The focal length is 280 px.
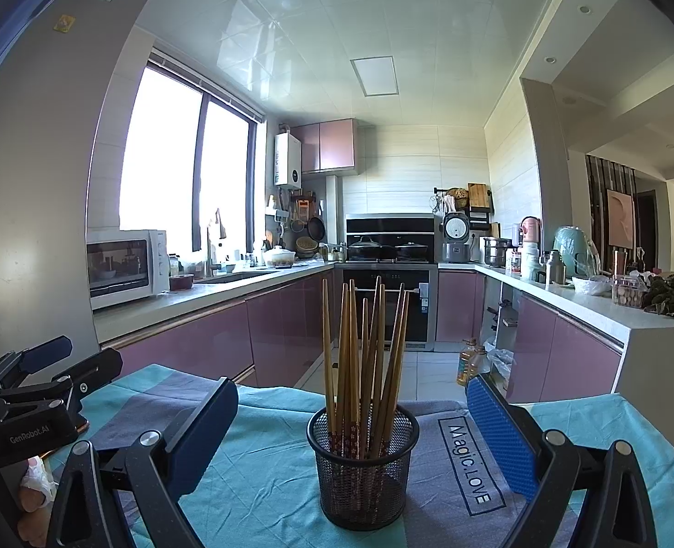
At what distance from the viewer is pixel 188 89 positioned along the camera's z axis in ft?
4.796

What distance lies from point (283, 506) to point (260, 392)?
22.0 centimetres

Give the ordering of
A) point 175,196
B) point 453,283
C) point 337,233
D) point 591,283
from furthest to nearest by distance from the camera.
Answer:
1. point 337,233
2. point 453,283
3. point 175,196
4. point 591,283

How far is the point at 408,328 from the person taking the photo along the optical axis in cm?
236.9

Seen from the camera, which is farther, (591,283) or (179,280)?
(179,280)

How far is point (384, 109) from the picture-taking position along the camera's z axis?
2.348 meters

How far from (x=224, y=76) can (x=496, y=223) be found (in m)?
2.651

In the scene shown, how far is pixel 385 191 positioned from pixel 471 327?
5.194 ft

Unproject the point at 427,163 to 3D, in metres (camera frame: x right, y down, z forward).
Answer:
(0.917, -1.164, 2.677)

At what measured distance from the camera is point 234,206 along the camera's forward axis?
87.70 inches

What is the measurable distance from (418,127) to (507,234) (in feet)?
4.778

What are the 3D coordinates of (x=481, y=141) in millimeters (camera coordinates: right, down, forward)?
(1500, -1451, 2488)

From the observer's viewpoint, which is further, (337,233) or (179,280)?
(337,233)

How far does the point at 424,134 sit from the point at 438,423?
9.775 ft

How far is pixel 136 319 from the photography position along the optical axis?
61.7cm

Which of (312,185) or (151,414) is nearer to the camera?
(151,414)

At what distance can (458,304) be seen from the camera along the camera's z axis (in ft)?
7.269

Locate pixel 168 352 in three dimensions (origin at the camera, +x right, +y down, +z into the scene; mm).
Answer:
(-513, 222, 721)

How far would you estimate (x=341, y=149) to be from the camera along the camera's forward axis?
263.0cm

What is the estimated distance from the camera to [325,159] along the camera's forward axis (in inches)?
105.53

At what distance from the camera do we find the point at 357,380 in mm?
232

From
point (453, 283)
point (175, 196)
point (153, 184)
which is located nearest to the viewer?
point (153, 184)

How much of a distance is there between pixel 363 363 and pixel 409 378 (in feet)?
6.028
